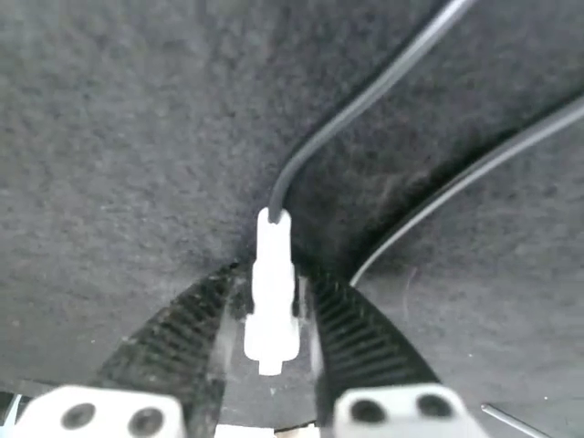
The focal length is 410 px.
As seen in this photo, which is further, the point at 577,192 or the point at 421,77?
the point at 577,192

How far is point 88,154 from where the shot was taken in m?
0.088

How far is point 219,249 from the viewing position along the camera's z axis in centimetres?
11.4

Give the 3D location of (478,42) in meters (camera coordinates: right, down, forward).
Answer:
(0.030, -0.027, 0.065)

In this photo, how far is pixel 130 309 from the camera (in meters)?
0.147

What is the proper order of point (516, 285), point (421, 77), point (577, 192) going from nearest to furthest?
point (421, 77) → point (577, 192) → point (516, 285)

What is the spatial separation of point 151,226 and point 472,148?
0.078 meters

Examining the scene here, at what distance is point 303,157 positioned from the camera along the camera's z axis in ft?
0.279

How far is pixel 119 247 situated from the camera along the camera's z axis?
0.379 ft

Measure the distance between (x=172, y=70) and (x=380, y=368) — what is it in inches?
2.77

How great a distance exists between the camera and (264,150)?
8.5 centimetres

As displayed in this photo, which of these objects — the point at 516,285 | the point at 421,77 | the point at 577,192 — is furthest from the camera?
the point at 516,285

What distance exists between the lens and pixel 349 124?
0.261ft

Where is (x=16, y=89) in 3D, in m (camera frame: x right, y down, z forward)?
(-0.049, -0.022, 0.076)

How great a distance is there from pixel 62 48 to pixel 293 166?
46mm

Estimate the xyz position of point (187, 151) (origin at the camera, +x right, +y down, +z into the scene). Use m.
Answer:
(-0.021, -0.013, 0.086)

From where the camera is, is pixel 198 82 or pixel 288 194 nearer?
pixel 198 82

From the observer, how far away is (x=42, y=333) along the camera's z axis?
0.166 meters

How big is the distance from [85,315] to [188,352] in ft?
0.265

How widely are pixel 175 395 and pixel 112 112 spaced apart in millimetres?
55

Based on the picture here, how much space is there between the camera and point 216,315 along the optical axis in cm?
10.1

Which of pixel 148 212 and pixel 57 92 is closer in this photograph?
pixel 57 92
